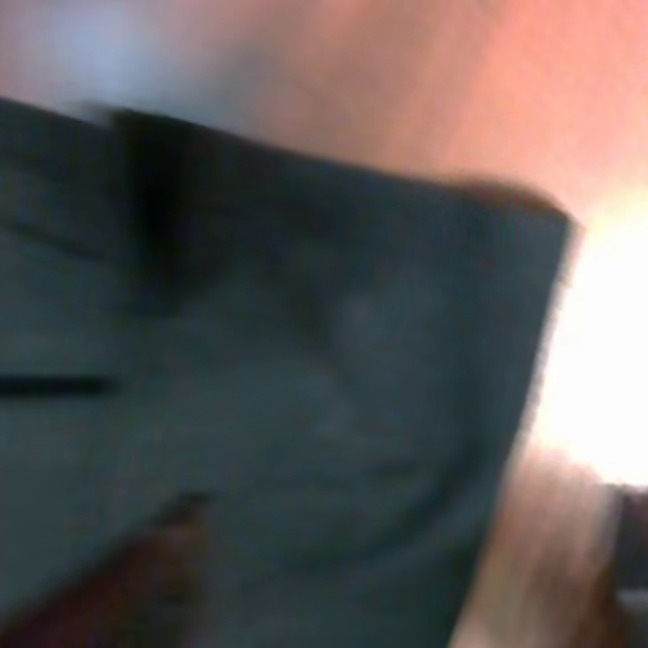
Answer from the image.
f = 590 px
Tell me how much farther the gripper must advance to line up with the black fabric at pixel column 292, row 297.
The black fabric at pixel column 292, row 297 is 9.3 centimeters ahead.

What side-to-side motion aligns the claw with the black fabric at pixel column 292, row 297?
3.5 centimeters left.

